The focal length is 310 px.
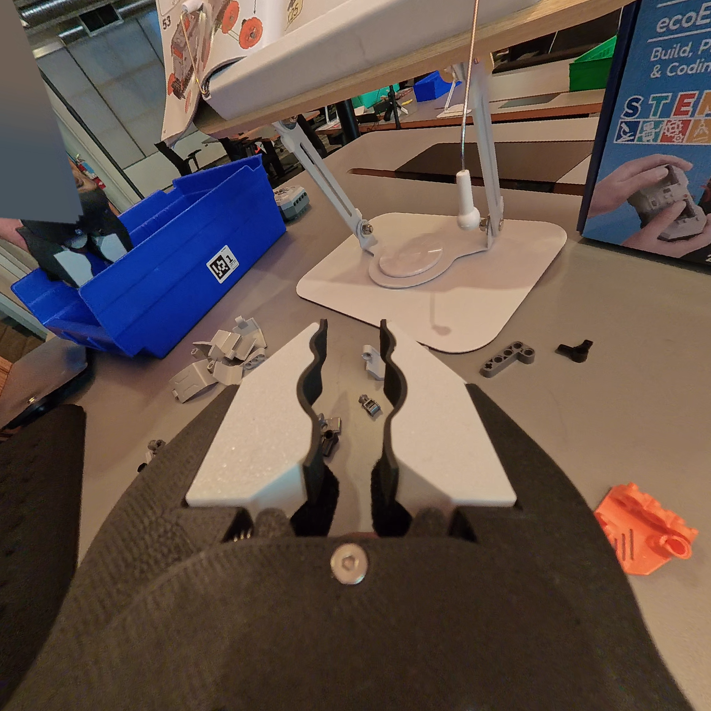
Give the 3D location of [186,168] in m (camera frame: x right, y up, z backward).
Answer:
(-2.454, 2.724, -4.399)

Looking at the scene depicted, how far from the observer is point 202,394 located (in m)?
0.28

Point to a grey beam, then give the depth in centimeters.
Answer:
[508,356], 19.2 centimeters

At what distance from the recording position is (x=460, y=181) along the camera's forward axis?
0.13 m

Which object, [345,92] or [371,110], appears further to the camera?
[371,110]

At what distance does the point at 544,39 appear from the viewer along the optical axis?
195.1 centimetres

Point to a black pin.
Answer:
(575, 348)

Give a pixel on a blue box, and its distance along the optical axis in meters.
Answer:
[660,145], 0.178 meters

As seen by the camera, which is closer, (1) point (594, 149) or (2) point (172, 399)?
(1) point (594, 149)

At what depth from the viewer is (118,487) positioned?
23.9cm

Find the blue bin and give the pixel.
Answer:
(178,264)

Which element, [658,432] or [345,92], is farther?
[345,92]

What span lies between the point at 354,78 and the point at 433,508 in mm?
209

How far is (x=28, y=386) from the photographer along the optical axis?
36.5 cm

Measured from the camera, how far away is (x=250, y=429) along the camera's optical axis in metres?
0.08

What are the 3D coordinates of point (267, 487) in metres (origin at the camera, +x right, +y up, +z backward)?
(-0.019, -0.028, -0.065)

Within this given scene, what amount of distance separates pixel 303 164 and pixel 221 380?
0.644 feet

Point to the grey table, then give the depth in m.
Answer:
(581,422), 0.162 m

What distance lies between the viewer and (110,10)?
4560 millimetres

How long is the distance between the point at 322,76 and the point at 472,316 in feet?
0.58

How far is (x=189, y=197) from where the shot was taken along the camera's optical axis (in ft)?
1.68
